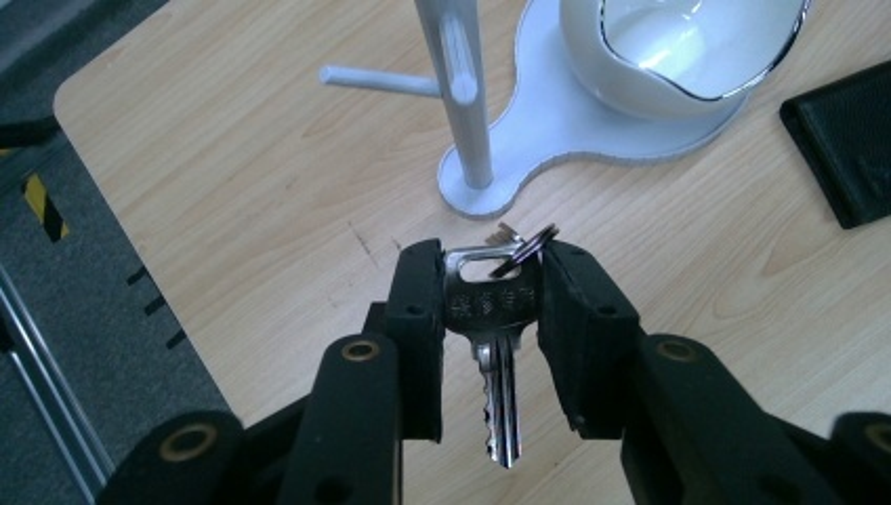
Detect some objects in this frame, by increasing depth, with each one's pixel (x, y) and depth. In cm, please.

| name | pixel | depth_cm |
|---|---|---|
| black leather wallet | [843, 127] | 29.6 |
| white ceramic cup | [669, 59] | 31.3 |

